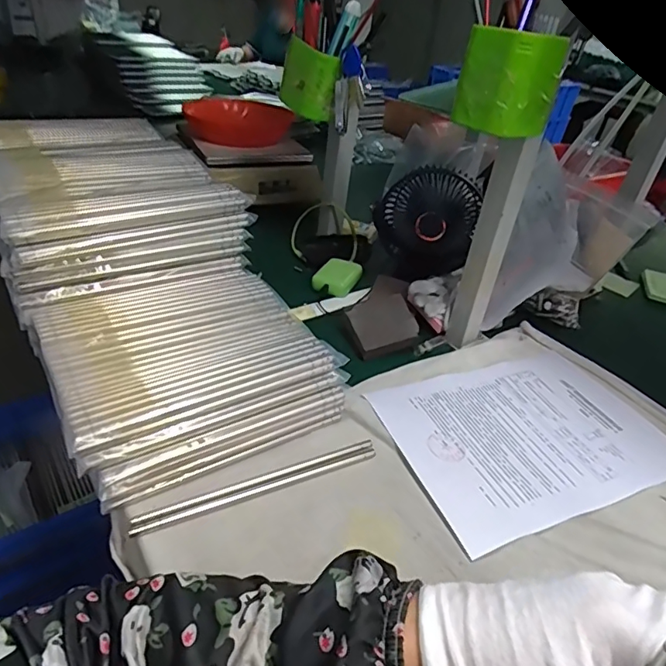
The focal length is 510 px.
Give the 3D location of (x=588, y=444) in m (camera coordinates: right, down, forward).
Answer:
(0.277, 0.120, 0.549)

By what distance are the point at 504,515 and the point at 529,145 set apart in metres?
0.359

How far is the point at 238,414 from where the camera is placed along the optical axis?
17.90 inches

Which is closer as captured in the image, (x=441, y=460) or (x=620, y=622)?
(x=620, y=622)

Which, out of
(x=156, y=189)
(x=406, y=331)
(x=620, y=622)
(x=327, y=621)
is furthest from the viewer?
(x=406, y=331)

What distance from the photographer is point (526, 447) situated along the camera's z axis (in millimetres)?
536

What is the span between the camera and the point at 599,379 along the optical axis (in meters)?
0.648

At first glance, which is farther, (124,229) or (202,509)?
(124,229)

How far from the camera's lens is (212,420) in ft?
1.445

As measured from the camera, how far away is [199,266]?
58.1 centimetres

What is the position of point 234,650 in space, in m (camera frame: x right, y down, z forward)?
(-0.045, 0.145, 0.231)

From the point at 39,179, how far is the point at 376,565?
19.78 inches

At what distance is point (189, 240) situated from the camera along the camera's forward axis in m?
0.559

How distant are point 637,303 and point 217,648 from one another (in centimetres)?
86.2

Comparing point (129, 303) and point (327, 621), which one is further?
point (129, 303)

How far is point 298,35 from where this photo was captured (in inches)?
24.98

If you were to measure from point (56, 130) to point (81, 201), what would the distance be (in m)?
0.309

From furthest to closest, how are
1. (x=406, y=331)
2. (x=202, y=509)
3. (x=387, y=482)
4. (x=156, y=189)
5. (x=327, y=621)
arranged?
(x=406, y=331) → (x=156, y=189) → (x=387, y=482) → (x=202, y=509) → (x=327, y=621)

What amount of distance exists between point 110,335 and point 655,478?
56.0 cm

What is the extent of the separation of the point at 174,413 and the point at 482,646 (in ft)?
0.970

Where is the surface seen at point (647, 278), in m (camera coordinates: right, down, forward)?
(0.538, -0.093, 0.869)

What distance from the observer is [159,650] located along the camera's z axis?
23.7cm

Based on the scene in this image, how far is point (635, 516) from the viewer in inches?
18.73
